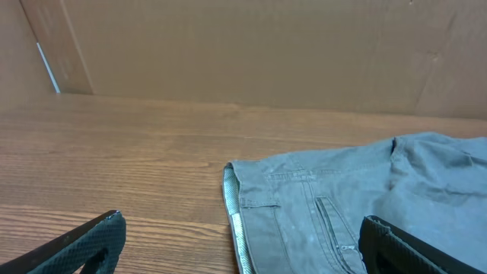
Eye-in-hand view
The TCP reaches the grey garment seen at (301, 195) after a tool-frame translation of 7.5 centimeters to the right, 13.5 centimeters down and 18.4 centimeters forward.
